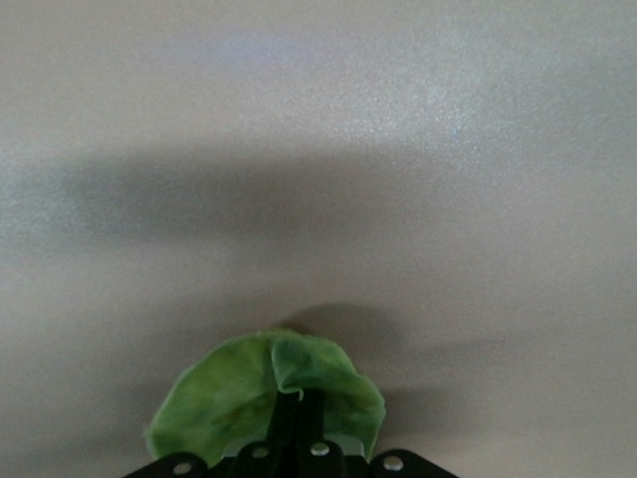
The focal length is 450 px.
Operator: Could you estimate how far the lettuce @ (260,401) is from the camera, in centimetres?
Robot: About 14 cm.
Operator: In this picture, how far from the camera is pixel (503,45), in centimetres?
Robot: 13 cm from the camera.
